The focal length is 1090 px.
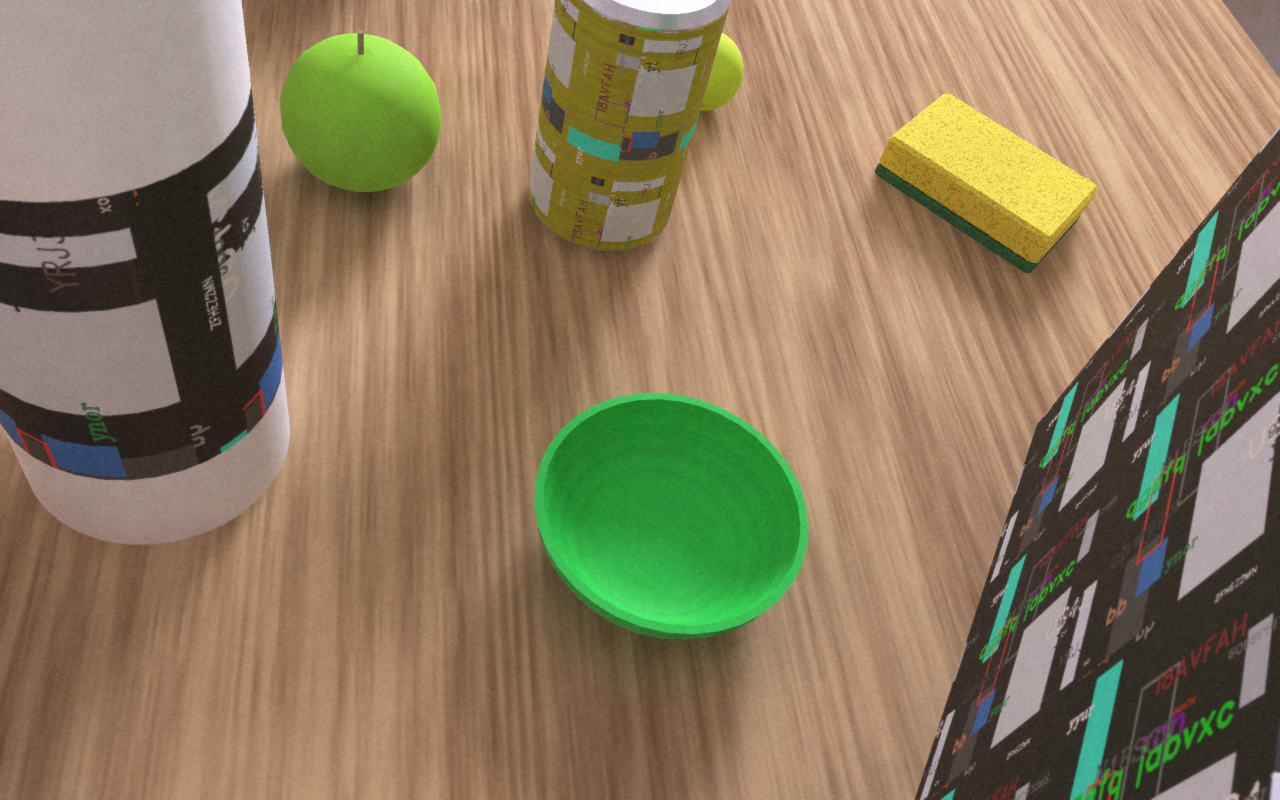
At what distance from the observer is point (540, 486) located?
36.9 centimetres

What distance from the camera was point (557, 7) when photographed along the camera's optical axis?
0.413 meters

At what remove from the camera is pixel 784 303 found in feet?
1.602

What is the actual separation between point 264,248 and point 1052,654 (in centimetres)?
25.0

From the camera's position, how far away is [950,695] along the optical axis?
0.382m

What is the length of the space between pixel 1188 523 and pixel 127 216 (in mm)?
258

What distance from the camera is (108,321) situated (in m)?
0.277

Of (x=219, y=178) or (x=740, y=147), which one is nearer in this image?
(x=219, y=178)

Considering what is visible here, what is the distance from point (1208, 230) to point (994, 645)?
156mm

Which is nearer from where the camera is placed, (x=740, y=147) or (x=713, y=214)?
(x=713, y=214)

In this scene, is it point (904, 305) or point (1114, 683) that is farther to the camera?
point (904, 305)

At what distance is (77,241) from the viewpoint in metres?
0.254

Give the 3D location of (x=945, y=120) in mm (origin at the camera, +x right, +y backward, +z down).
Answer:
(156, -554, -143)

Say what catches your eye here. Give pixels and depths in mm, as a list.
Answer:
- sponge (985, 181): 530 mm

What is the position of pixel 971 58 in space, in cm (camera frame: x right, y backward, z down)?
(19.6, -64.0, -20.1)

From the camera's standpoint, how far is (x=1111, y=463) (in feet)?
1.101

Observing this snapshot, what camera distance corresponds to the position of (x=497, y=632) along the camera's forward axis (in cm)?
36.8

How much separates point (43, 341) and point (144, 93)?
0.270 feet
